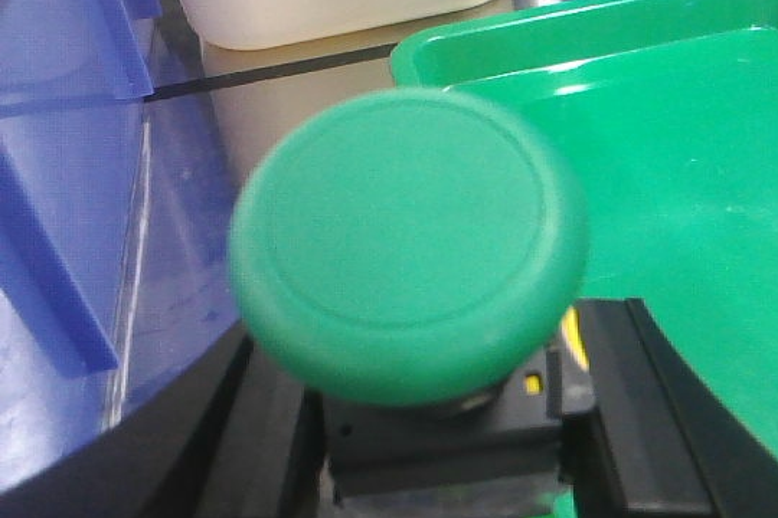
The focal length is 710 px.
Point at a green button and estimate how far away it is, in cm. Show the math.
Pixel: (411, 235)
Opposite edges: (230, 265), (587, 229)
Size in pixels = √((587 - 230)² + (265 - 229)²) = 359 px
Actual size ≈ 3.7 cm
Depth = focal length · actual size / size in pixels = 710 · 3.7 / 359 = 7.3 cm
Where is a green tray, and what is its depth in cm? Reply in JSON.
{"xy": [735, 115], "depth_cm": 36.7}
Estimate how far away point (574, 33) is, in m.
0.412
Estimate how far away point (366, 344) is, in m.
0.065
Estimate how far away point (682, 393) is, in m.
0.088
